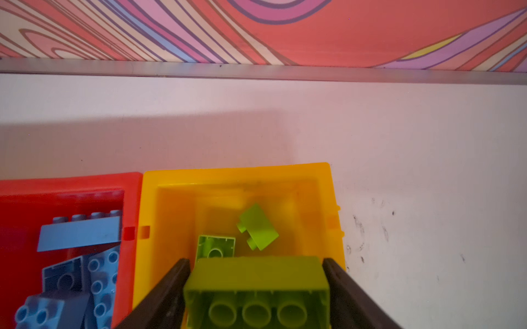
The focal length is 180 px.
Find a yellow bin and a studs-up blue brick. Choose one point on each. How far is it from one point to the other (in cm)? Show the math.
Yellow bin: at (174, 191), depth ~ 13.4 cm
Studs-up blue brick: at (97, 230), depth ~ 14.7 cm
Gap in the image plane ~ 7.4 cm
Depth gap = 14.7 - 13.4 = 1.3 cm
Distance = sqrt(gap in the image plane**2 + depth gap**2) = sqrt(7.4**2 + 1.3**2) = 7.5 cm
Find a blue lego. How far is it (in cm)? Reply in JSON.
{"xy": [52, 310], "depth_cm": 13.0}
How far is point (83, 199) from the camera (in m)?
0.140
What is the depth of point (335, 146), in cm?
20.8
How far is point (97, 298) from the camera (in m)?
0.144
